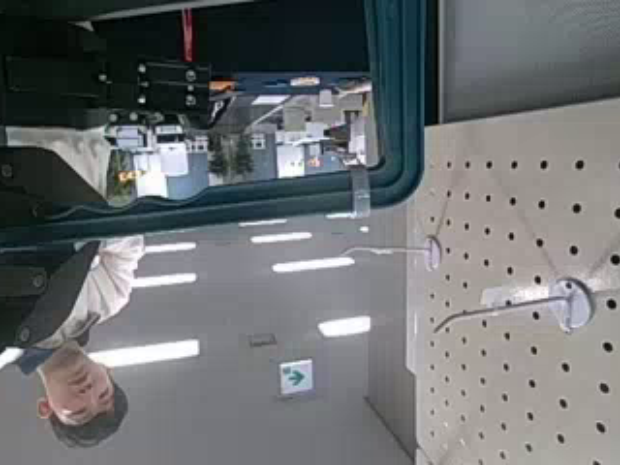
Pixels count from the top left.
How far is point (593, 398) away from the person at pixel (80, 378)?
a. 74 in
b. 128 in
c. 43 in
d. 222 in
c
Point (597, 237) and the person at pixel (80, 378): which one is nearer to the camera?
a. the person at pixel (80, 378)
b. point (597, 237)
b
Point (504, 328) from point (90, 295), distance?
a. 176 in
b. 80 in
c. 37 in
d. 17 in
c
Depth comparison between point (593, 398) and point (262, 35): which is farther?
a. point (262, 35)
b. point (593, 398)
a
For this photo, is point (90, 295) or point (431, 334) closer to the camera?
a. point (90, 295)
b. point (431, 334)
b
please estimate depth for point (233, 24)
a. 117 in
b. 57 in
b
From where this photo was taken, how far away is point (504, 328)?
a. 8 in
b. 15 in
b
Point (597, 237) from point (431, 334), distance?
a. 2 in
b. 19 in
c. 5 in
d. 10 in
d
